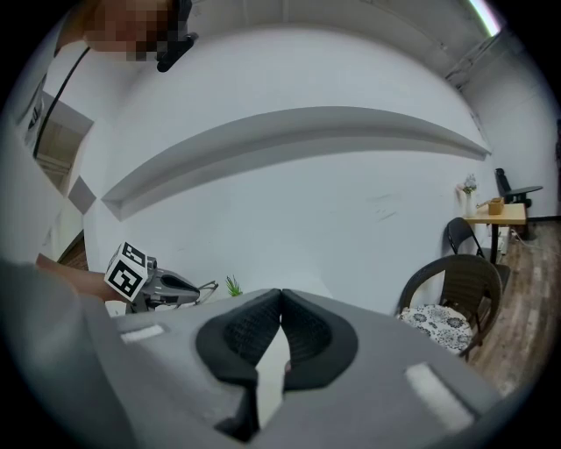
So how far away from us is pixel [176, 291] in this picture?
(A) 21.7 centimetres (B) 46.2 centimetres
A
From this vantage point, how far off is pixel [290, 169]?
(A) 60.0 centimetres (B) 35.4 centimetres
A
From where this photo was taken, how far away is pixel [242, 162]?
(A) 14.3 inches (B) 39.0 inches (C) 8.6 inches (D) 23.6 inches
D
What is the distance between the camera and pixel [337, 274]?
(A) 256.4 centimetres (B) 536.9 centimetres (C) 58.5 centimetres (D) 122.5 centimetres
C
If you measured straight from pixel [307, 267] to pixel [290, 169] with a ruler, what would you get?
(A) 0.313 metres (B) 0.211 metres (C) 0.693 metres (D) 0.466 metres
D
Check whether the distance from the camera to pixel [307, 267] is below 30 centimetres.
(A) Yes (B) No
B
